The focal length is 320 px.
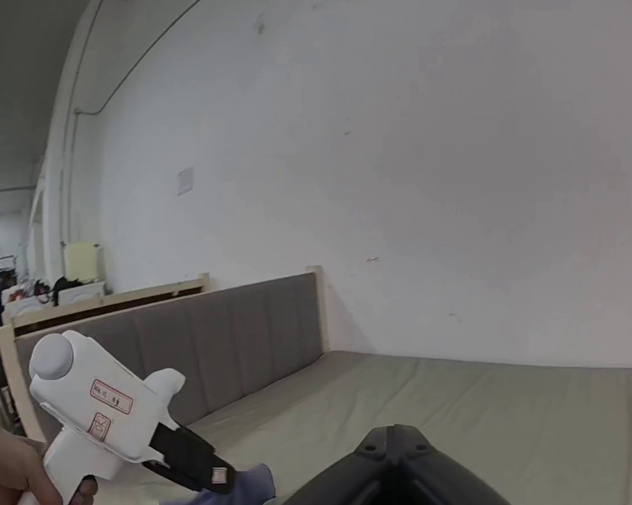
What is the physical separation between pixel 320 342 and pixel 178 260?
1368 millimetres

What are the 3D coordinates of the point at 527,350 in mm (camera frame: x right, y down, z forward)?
(724, 329, 900)

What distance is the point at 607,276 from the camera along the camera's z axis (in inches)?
28.61

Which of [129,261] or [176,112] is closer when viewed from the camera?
[176,112]

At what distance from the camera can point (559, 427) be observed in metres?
0.50

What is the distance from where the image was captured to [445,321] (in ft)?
3.58

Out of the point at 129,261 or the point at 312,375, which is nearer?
the point at 312,375

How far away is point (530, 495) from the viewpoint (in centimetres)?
34.6

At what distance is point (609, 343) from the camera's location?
28.00 inches

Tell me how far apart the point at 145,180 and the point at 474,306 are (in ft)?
8.77

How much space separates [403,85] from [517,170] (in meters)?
0.56

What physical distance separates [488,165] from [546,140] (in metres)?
0.23

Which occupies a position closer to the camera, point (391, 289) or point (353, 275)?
point (391, 289)

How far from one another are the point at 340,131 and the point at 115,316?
3.587 ft

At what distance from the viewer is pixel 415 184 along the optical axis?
45.13 inches

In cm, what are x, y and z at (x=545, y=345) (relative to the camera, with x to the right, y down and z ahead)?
(77.3, 30.5, 85.8)

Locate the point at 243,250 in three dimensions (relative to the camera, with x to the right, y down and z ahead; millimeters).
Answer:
(-399, -17, 1747)

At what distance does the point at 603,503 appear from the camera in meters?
0.25

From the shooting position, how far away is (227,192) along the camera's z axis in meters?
1.81

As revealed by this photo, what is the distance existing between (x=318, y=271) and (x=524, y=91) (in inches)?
43.25

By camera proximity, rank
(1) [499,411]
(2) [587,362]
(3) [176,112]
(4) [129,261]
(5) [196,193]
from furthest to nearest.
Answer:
(4) [129,261]
(3) [176,112]
(5) [196,193]
(2) [587,362]
(1) [499,411]

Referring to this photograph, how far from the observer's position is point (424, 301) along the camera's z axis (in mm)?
1141

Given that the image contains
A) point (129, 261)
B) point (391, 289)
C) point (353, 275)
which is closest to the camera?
point (391, 289)
